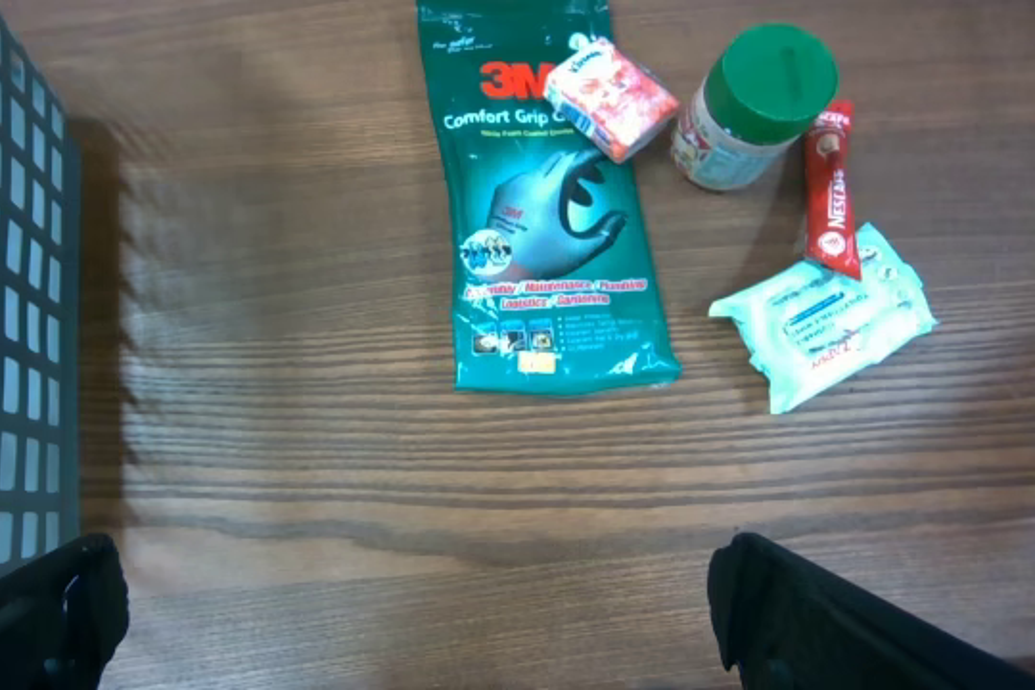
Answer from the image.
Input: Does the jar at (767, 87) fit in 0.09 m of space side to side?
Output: Yes.
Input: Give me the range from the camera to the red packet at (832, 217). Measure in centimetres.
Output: Roughly 38.0 cm.
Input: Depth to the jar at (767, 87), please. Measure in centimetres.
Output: Roughly 34.6 cm.
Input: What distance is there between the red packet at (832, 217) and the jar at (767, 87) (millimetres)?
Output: Roughly 95 mm.
